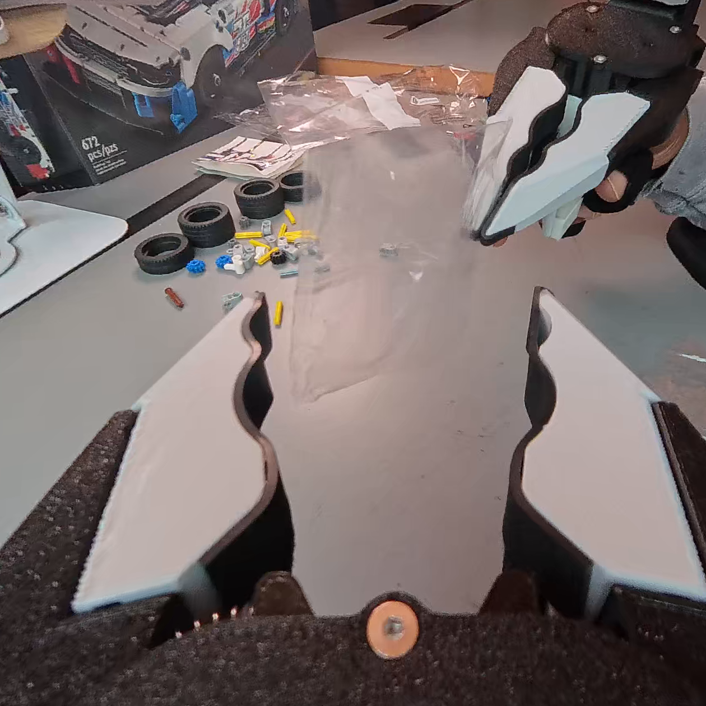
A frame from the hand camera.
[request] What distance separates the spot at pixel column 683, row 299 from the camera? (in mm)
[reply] Roughly 292 millimetres.
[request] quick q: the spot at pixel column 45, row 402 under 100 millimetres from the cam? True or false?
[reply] False.
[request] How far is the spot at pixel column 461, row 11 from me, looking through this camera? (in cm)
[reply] Close to 93.9 centimetres.
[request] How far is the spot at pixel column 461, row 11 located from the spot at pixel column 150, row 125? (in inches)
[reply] Around 30.9 inches.
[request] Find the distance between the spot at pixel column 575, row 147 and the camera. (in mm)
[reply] That's 183 millimetres.
